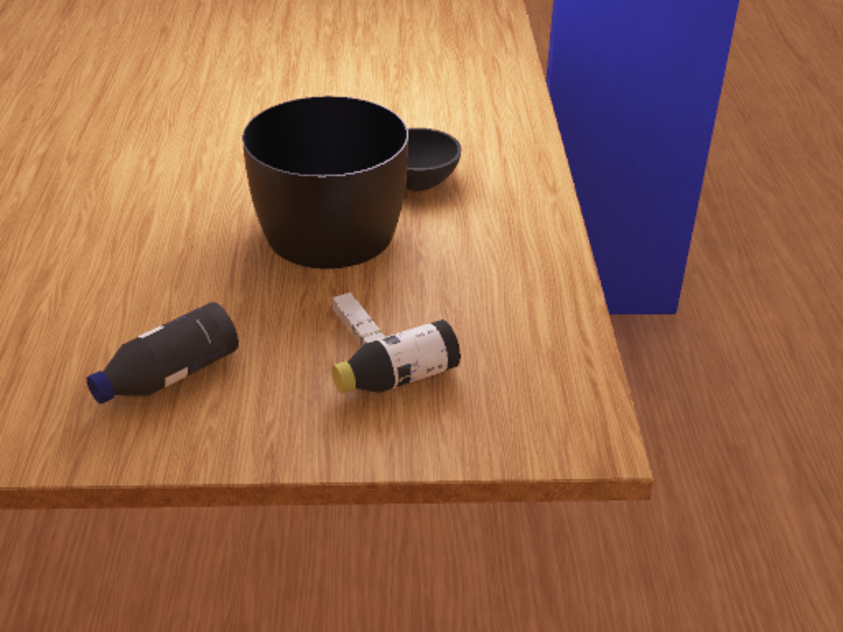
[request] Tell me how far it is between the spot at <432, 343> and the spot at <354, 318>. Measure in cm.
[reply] 12
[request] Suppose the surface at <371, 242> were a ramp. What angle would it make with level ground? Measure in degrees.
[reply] 76
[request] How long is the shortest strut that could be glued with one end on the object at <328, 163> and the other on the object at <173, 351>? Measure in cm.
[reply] 14
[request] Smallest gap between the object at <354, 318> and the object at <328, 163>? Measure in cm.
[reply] 6
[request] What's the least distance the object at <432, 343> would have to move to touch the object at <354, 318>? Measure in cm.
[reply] 2
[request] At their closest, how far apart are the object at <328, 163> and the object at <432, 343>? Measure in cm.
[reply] 16
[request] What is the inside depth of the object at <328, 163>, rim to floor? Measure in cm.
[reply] 13
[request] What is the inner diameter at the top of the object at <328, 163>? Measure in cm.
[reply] 18
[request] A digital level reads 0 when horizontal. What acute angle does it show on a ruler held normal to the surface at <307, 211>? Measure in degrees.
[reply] 4
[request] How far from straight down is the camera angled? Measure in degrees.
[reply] 52
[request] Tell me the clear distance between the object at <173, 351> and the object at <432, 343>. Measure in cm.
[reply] 11
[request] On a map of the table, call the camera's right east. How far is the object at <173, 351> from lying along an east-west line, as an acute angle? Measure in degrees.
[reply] 42
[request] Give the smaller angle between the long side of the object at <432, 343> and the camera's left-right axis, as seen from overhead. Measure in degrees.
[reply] 28
